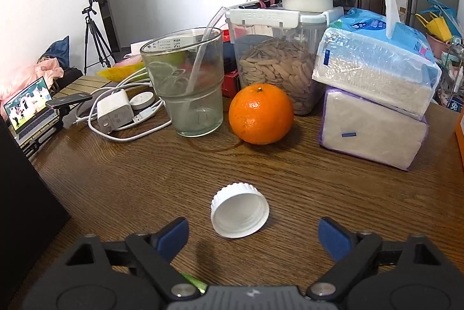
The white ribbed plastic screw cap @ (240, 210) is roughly 4.0cm across.
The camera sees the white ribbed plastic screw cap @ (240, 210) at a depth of 16.4cm.
